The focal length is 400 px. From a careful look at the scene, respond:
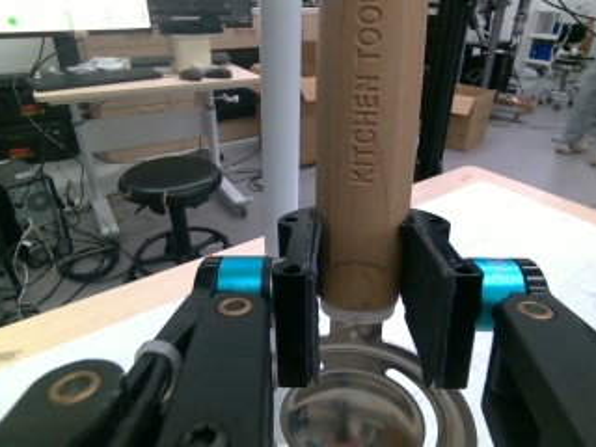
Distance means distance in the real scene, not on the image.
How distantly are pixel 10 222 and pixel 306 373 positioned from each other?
1.679 m

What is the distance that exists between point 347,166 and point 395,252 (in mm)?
25

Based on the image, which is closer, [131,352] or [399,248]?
[399,248]

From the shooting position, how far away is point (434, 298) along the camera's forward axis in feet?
0.259

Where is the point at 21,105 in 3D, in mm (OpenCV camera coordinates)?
(-1465, -629, 2203)

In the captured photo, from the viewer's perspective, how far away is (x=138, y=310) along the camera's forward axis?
45.8cm

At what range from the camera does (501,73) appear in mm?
3756

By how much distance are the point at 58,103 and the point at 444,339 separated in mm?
1530

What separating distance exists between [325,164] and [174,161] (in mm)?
1344

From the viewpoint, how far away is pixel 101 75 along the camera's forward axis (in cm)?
146.6

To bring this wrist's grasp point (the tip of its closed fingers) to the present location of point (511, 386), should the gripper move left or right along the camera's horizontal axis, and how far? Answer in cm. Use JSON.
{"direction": "right", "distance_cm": 2.0}

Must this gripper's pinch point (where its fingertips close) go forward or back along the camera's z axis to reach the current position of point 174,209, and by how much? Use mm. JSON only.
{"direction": "forward", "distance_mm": 1171}

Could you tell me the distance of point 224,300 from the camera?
7.2 centimetres

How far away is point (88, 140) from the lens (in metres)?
1.756

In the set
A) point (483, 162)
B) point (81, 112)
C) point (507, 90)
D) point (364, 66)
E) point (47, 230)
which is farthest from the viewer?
point (507, 90)

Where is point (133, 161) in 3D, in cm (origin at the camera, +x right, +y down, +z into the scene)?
(-96.5, -36.8, 241.8)

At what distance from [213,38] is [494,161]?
1861 millimetres

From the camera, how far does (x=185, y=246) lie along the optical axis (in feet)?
4.535

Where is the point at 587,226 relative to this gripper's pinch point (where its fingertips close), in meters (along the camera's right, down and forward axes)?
(0.457, -0.002, 0.518)

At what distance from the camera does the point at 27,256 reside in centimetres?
146.2

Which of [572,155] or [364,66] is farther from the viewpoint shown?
[572,155]

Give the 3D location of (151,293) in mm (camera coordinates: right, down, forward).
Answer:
(-172, 83, 486)

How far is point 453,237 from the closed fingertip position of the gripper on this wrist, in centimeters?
54.0

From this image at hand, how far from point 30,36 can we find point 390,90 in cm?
169.8

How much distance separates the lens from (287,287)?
7.5cm

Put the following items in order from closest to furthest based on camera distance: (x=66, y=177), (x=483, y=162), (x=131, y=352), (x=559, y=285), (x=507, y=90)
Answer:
1. (x=131, y=352)
2. (x=559, y=285)
3. (x=66, y=177)
4. (x=483, y=162)
5. (x=507, y=90)
